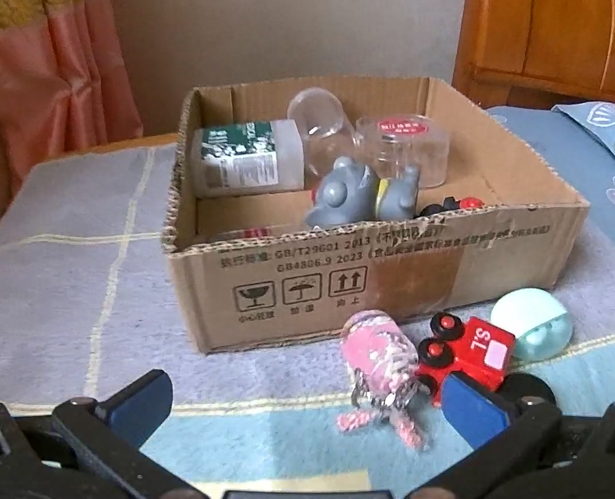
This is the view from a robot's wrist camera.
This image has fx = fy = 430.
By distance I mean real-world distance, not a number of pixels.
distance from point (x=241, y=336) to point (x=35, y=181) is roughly 31.1 centimeters
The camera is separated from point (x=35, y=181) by 37.7 centimeters.
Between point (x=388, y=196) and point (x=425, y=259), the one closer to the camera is point (x=425, y=259).
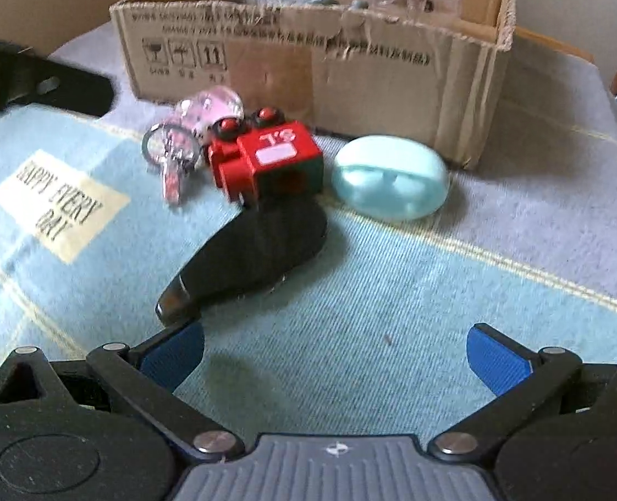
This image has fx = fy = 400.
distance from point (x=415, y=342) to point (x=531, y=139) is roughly 17.2 centimeters
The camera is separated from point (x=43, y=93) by 10.6 centimeters.
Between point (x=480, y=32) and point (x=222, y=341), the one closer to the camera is point (x=222, y=341).
